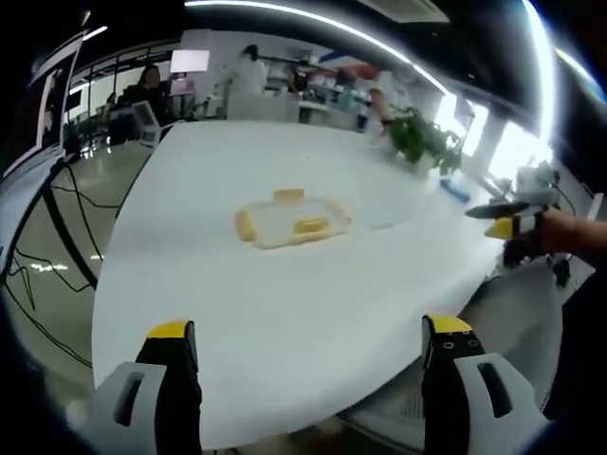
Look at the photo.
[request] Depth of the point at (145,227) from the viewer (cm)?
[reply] 25.6 cm
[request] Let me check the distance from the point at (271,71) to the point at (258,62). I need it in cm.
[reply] 261.5 cm
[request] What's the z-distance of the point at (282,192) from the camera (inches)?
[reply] 14.3 in
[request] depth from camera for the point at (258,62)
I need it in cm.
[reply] 169.5 cm
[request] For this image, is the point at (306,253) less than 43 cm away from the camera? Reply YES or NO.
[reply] YES
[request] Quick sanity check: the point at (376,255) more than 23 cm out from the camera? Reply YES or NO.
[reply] YES
